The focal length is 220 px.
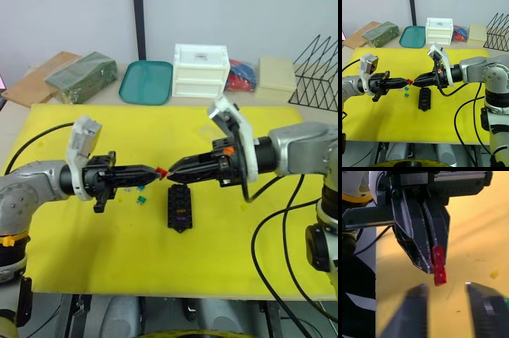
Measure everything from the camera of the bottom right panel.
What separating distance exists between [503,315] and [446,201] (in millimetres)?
136

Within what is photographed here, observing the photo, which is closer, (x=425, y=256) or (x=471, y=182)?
(x=425, y=256)

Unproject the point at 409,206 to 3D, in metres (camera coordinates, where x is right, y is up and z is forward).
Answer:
(-0.011, 0.032, 0.149)

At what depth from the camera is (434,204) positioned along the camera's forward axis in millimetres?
159

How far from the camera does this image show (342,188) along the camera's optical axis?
0.263 meters

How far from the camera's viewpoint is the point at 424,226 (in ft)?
0.448

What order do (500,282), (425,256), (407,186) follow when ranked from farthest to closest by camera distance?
(500,282)
(407,186)
(425,256)

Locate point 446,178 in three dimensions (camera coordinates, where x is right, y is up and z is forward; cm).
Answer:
(1.6, 5.9, 17.1)

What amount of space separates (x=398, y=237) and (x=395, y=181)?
4.1 centimetres

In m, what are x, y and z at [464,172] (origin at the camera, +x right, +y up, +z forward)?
(0.031, 0.065, 0.175)

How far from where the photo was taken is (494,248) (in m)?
0.298

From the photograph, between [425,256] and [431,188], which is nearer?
[425,256]

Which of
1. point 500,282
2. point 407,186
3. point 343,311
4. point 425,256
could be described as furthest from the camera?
point 343,311

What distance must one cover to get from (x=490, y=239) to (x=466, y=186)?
149 millimetres

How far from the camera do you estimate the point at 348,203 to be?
0.925ft

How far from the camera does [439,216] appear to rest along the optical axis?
147mm

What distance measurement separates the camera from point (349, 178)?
0.834 ft

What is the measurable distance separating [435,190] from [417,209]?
3.5 cm

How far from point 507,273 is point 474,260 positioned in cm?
5.3

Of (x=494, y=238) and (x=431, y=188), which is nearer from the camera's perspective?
(x=431, y=188)

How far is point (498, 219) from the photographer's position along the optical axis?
329 mm

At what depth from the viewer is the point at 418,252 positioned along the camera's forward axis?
12.6 centimetres

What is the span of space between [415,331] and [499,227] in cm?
28.4
